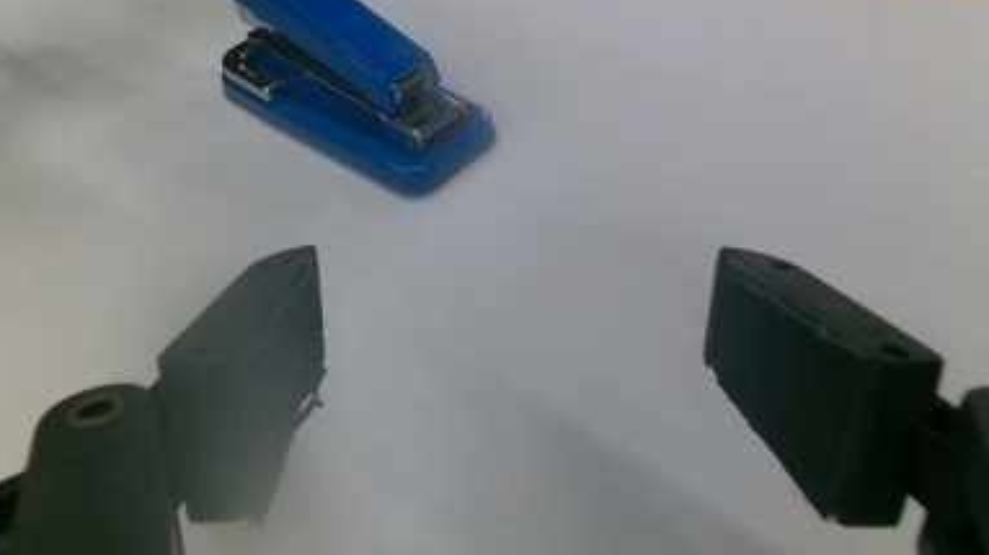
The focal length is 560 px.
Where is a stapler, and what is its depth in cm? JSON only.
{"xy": [326, 70], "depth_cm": 22.3}
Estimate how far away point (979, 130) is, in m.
0.204
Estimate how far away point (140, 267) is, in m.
0.195
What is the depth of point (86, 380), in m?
0.165
